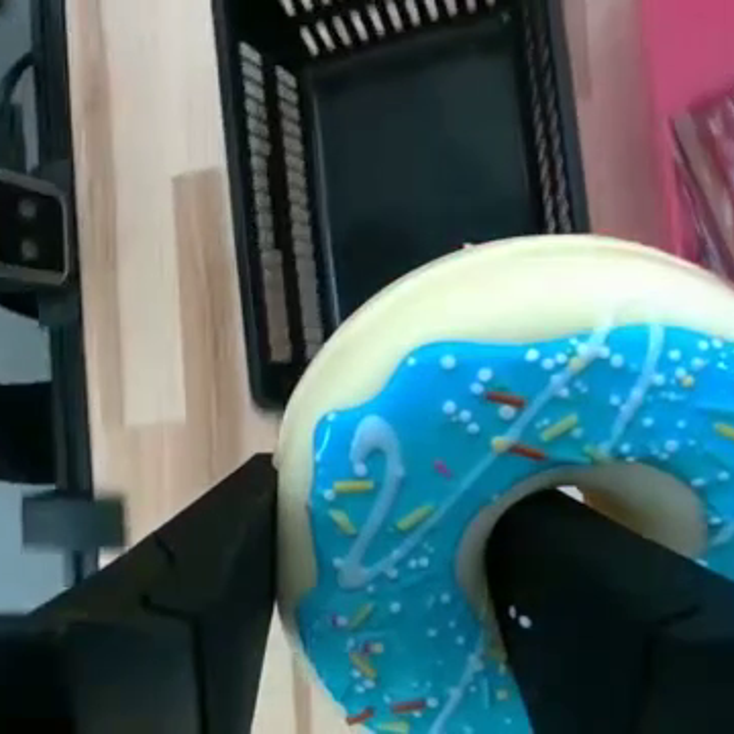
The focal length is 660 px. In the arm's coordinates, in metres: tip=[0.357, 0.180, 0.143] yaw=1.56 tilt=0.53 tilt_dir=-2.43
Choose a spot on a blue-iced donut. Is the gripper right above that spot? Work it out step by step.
Blue-iced donut: pixel (571, 480)
Where the gripper would land: (382, 486)
Error right in the picture: about 0.029 m
Error up in the picture: about 0.004 m
Picture right, in the arm's axes = (cos(yaw), sin(yaw)) = (cos(1.56), sin(1.56)) = (0.011, 1.000)
Picture up, in the arm's axes = (-sin(yaw), cos(yaw)) = (-1.000, 0.011)
Move = error right * picture right + error up * picture up = 0.029 * (0.011, 1.000) + 0.004 * (-1.000, 0.011) = (-0.004, 0.029) m
Target = tip + move = (0.357, 0.180) + (-0.004, 0.029) = (0.353, 0.209) m
Length of the move = sqrt((-0.004)^2 + 0.029^2) = 0.029 m
Lined up (within 0.02 m)? 0.029 >= 0.02, so no
